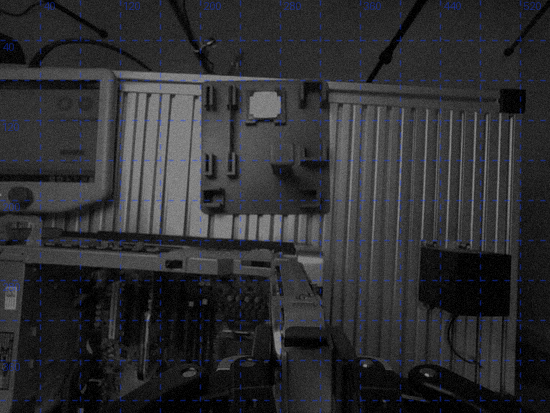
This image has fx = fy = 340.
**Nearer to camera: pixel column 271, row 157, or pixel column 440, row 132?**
It looks like pixel column 271, row 157 is nearer.

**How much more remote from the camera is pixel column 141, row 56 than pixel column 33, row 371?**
by 1.03 m

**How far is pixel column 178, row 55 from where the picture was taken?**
Depth: 1.43 m.

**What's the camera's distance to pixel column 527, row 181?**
The camera is 1.30 m from pixel column 527, row 181.

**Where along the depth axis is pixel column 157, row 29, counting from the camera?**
Pixel column 157, row 29 sits about 1.44 m away.

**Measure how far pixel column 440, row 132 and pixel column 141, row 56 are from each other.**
About 1.33 m, straight-line.

